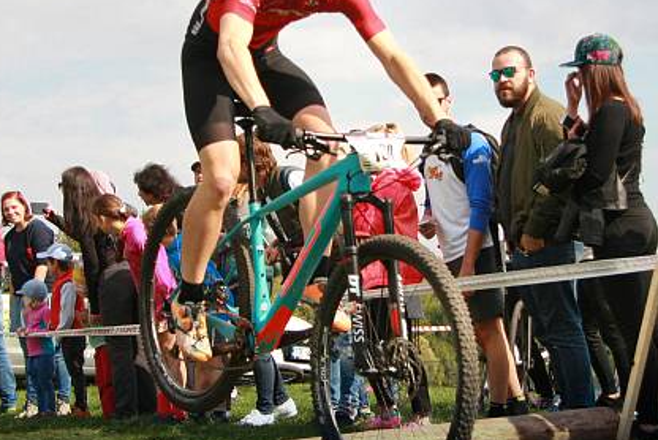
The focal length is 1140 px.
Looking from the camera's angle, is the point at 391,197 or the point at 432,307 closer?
the point at 432,307

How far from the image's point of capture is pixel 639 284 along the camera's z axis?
655cm

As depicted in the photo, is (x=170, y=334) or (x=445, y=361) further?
(x=170, y=334)

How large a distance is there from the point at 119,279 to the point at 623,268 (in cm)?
533

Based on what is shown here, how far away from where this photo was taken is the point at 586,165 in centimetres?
658

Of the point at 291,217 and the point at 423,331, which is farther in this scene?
the point at 291,217

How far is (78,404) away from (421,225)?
4354mm

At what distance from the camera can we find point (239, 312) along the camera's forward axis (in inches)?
230

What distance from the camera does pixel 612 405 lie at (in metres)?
7.47

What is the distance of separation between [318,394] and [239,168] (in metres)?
1.33

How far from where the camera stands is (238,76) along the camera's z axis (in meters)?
4.98

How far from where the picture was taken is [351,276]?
15.5 feet

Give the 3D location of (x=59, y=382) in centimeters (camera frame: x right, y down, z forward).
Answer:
(-276, 165, 1179)

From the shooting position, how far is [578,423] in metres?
6.21

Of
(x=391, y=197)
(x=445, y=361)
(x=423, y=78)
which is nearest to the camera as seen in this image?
(x=445, y=361)

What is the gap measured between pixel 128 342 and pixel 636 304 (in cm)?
505

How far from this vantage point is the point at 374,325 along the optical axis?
4671 millimetres

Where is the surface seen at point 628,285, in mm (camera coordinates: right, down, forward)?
(1717, 374, 6564)

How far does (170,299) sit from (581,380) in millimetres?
2569

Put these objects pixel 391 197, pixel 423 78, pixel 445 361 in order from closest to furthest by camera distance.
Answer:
pixel 445 361
pixel 423 78
pixel 391 197

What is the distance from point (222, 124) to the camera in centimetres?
549

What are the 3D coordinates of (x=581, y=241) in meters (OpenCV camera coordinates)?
(1.49, 0.12, 6.74)

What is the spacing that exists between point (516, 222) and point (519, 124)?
694 millimetres
